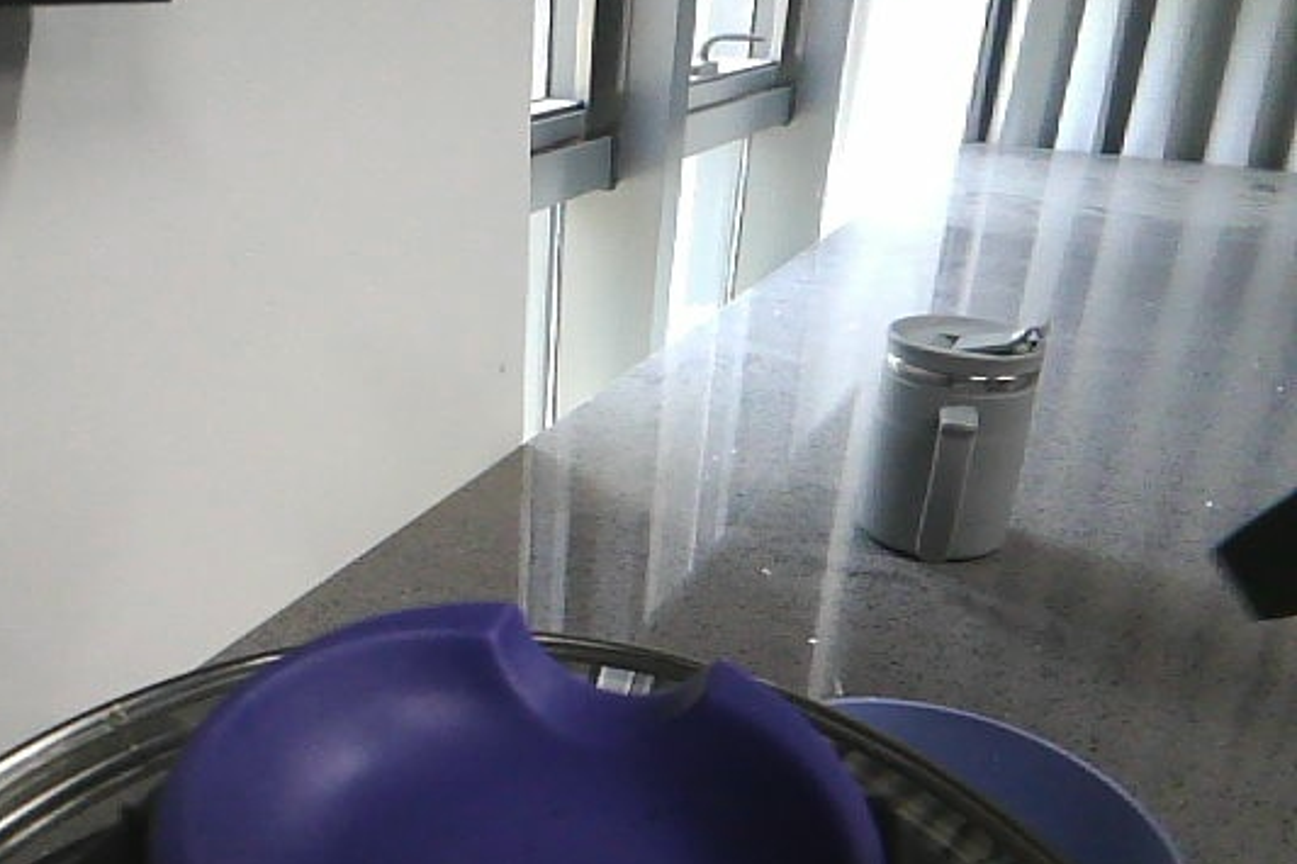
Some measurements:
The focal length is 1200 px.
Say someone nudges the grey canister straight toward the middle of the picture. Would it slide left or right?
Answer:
left
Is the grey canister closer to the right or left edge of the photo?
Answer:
right
